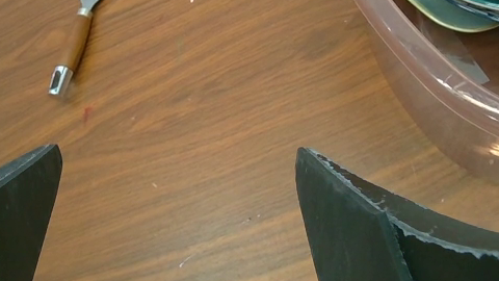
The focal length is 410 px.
Looking at the gripper, is the wooden handle at column 75, row 45 off to its left or its right?
A) right
B) left
Answer: B
Looking at the gripper, is the bowl at column 458, row 83 off to its left or its right?
A) left
B) right
Answer: B
How deep is the bowl at column 458, row 83 relative to the fingertips, in the gripper's pointing direction?
A) 0.7 inches
B) 1.0 inches
C) 1.6 inches
D) 0.4 inches
Answer: C
From the fingertips, how far forward (along the gripper axis) is the wooden handle at column 75, row 45?
A) 27.2 inches
B) 11.2 inches
C) 17.4 inches
Answer: B
